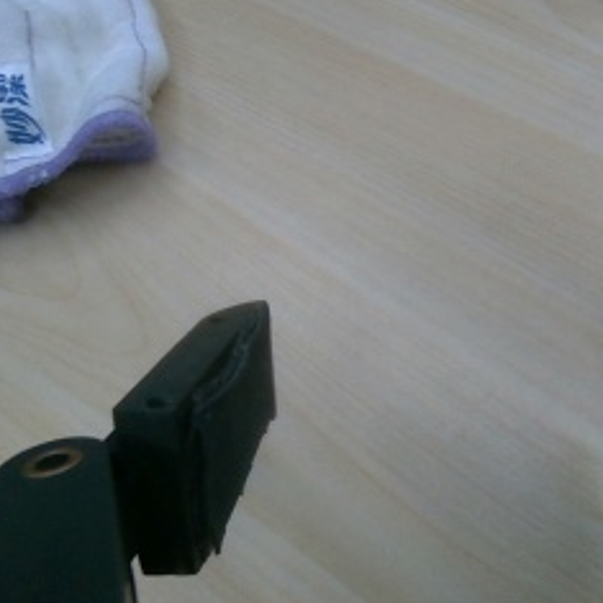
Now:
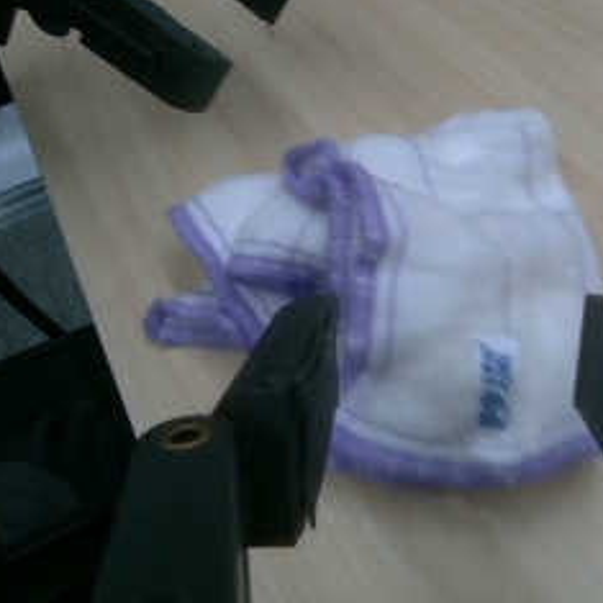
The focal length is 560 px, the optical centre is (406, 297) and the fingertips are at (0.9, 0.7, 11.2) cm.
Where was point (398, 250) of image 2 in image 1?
out of view
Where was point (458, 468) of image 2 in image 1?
[0, 181]
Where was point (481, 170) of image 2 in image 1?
out of view
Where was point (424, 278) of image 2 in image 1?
out of view
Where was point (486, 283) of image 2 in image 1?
out of view
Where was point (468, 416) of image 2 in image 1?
out of view
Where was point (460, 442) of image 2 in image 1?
out of view
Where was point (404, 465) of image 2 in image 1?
out of view
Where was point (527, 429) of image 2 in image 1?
[67, 139]
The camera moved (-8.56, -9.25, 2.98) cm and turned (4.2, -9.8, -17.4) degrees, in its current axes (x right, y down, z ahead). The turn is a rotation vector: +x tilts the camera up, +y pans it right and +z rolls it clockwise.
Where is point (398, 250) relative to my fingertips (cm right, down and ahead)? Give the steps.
Same point in image 1: out of view, so can't triangulate
Estimated depth ~ 15.3 cm
Right of the camera = (x - centre x) * depth / focal length = (398 - 406) * 15.3 / 560 = -0.2 cm
Down from the camera = (y - centre y) * depth / focal length = (250 - 297) * 15.3 / 560 = -1.3 cm
From the fingertips = (right, down, depth) - fingertips = (-0.2, -1.3, 15.3) - (0.9, 0.7, 11.2) = (-1.1, -2.0, 4.1) cm
Between the fingers? no
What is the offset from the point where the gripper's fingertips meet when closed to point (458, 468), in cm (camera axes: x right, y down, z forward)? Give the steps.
Same point in image 1: (0, 181)
Lens distortion: small
With the camera's turn undone = (0, 181) rotated by (-4.2, 9.8, 17.4) degrees = (175, 142)
Shift in y = 142 - 468 = -326 px
Pixels from centre = 142 - 297 = -155 px
Depth = (focal length * move down - pixels from centre * move ahead) / shift = (560 * (-9.25) - (-155) * 2.98) / (-326) = (-5180 - (-461.9)) / (-326) = -4718.1 / (-326) = 14.5 cm
Right of the camera = (x - centre x) * depth / focal length = (458 - 406) * 14.5 / 560 = 1.3 cm
Down from the camera = (y - centre y) * depth / focal length = (468 - 297) * 14.5 / 560 = 4.4 cm
From the fingertips = (right, down, depth) - fingertips = (1.3, 4.4, 14.5) - (0.9, 0.7, 11.2) = (0.4, 3.7, 3.3) cm
Between the fingers? no
